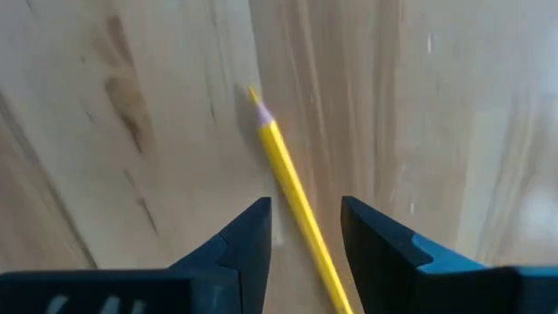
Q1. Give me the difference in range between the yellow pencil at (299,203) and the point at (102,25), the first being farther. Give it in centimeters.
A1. 3.0 cm.

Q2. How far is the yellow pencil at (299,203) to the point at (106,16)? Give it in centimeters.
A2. 10.1 cm.

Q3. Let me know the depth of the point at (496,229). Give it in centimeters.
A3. 14.7 cm.

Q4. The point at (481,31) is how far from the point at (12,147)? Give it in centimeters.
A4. 18.6 cm.

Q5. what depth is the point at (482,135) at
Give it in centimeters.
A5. 12.6 cm.

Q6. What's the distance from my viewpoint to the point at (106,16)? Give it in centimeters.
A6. 9.8 cm.

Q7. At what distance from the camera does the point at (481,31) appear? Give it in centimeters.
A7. 11.0 cm.

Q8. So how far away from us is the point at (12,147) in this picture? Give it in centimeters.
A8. 11.2 cm.

